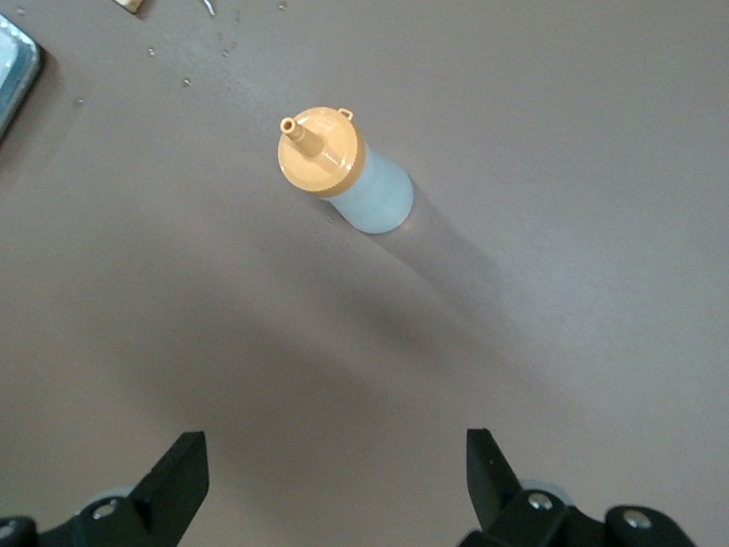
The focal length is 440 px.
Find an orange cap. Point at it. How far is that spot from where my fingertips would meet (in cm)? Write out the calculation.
Where the fingertips would meet: at (338, 435), depth ~ 16.4 cm
Orange cap: at (320, 145), depth ~ 26.4 cm
Forward = object depth - fingertip depth = 26.4 - 16.4 = 10.0 cm
Right of the fingertips ~ -1.7 cm
Down from the fingertips ~ -13.8 cm
Straight-line distance = sqrt(forward**2 + right**2 + down**2) = sqrt(10.0**2 + (-1.7)**2 + (-13.8)**2) = 17.1 cm
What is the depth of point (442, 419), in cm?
40.0
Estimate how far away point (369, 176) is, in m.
0.30
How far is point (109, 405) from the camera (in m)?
0.50
